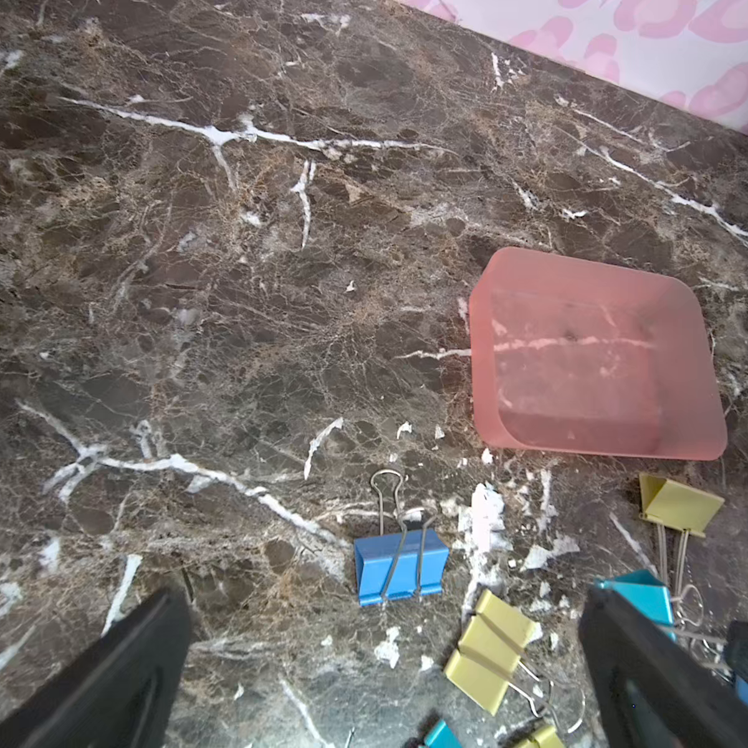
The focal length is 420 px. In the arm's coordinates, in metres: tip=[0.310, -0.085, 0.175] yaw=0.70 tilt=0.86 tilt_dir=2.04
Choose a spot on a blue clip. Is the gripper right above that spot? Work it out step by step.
Blue clip: at (400, 562)
Spot straight below the gripper: (311, 569)
Error right in the image ≈ 0.046 m
Error up in the image ≈ 0.004 m
Image right, in the arm's axes = (cos(yaw), sin(yaw)) = (cos(0.70), sin(0.70)) = (0.765, 0.644)
Image up, in the arm's axes = (-sin(yaw), cos(yaw)) = (-0.644, 0.765)
Move = error right × image right + error up × image up = 0.046 × (0.765, 0.644) + 0.004 × (-0.644, 0.765) = (0.033, 0.033) m
New position = tip + move = (0.310, -0.085) + (0.033, 0.033) = (0.343, -0.052) m
Distance to move = √(0.033² + 0.033²) = 0.047 m
Lined up (within 0.02 m)? 0.047 ≥ 0.02, so no
